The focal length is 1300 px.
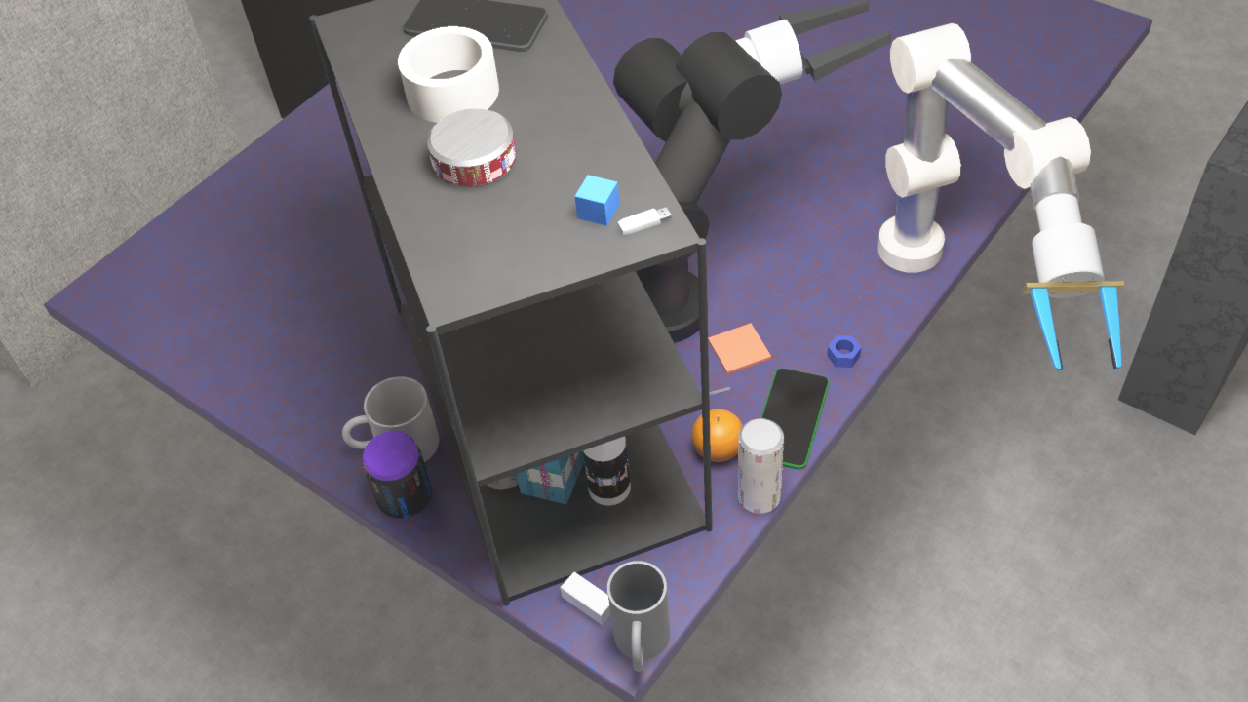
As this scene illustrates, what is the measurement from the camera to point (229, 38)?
3720 millimetres

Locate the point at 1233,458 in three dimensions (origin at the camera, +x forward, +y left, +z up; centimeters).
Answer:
(260.7, -122.2, -21.6)

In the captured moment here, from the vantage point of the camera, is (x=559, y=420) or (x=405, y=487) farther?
(x=405, y=487)

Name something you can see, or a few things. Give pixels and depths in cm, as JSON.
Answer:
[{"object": "can", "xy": [760, 465], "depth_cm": 152.8}]

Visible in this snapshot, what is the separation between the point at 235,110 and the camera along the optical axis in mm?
3510

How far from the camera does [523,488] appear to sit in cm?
163.1

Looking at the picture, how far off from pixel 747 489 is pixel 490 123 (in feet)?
1.85

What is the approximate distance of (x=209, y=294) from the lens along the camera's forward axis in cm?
191.3

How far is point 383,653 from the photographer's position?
2.45m

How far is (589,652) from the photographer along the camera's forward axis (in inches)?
59.38

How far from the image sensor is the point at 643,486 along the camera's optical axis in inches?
64.47

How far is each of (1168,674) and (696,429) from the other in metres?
1.22

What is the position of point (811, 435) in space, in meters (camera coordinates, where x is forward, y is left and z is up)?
(1.674, -0.242, -0.109)

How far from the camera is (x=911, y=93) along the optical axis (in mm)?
1658

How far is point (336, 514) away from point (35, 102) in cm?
102.1

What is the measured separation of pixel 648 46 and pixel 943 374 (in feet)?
4.59

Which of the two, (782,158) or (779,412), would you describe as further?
(782,158)

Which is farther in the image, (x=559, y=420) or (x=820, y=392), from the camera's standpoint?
(x=820, y=392)
